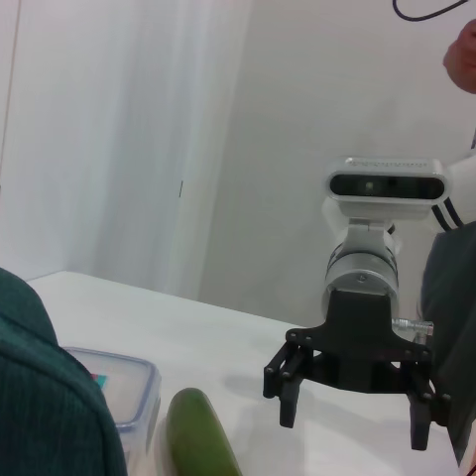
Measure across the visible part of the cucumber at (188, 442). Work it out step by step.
Physical size ≈ 4.7 cm
Edge pixels: (169, 450), (223, 428)
Size in pixels = √((223 - 169)² + (450 - 428)²) = 58 px
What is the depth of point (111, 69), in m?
1.015
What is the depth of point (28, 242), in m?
0.877
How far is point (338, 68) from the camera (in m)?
1.803
